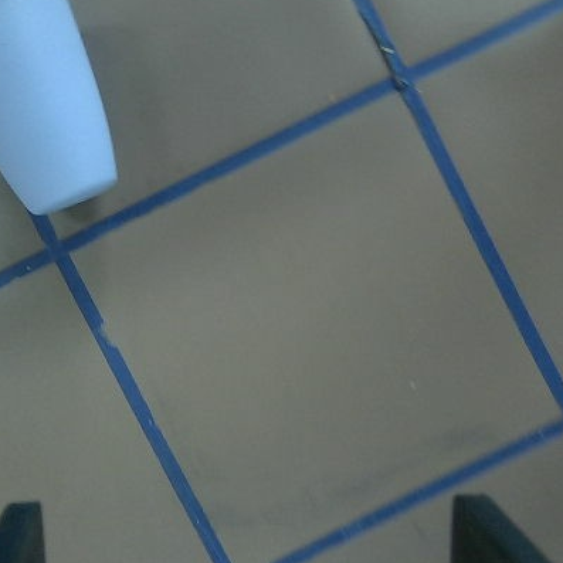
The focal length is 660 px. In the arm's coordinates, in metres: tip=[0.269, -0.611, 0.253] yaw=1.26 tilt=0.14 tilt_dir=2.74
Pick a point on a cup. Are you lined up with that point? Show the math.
Cup: at (13, 57)
Spot straight below the gripper: (213, 383)
Gap right in the picture ~ -0.101 m
Gap up in the picture ~ 0.180 m
Picture right, in the arm's axes = (cos(yaw), sin(yaw)) = (cos(1.26), sin(1.26)) = (0.306, 0.952)
Picture up, in the arm's axes = (-sin(yaw), cos(yaw)) = (-0.952, 0.306)
Move = gap right * picture right + gap up * picture up = -0.101 * (0.306, 0.952) + 0.180 * (-0.952, 0.306) = (-0.202, -0.041) m
Goal = tip + move = (0.269, -0.611) + (-0.202, -0.041) = (0.067, -0.652) m
Distance to move = sqrt((-0.202)**2 + (-0.041)**2) = 0.206 m
Lined up (within 0.02 m)? 0.206 >= 0.02, so no
